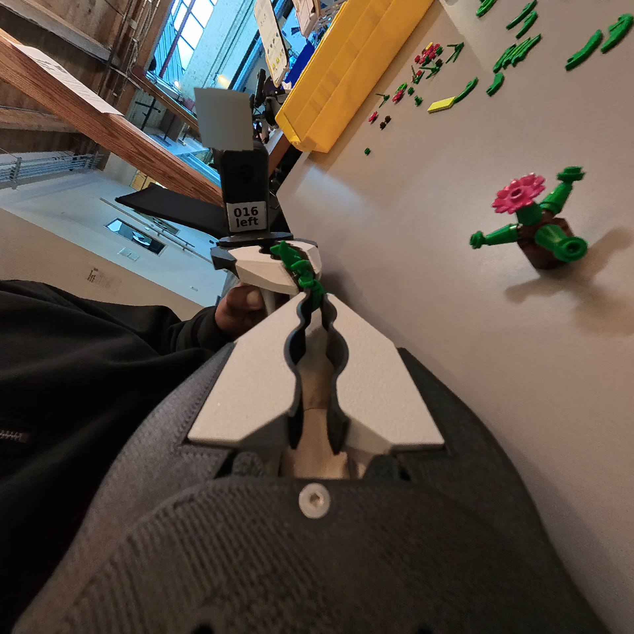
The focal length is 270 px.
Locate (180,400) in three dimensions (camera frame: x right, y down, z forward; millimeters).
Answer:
(-38, 23, 74)

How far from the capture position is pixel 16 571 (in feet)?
0.492

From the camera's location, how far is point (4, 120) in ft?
10.382

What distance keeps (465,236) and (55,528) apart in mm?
311

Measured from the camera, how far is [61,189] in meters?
4.098

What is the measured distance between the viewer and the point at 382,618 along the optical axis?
38 mm

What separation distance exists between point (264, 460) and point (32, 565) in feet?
0.671

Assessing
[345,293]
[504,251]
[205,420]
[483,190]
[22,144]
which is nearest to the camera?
[205,420]

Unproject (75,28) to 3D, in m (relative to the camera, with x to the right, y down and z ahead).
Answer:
(-3.138, -3.738, 3.451)

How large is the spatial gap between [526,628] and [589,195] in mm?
143

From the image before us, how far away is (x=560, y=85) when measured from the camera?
14.6cm

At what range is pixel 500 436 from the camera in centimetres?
9.4

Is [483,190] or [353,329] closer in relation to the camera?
[353,329]

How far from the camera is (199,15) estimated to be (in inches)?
194.02

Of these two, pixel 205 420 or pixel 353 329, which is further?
pixel 353 329

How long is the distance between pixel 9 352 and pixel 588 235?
0.403 metres

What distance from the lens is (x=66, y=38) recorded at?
329.2cm

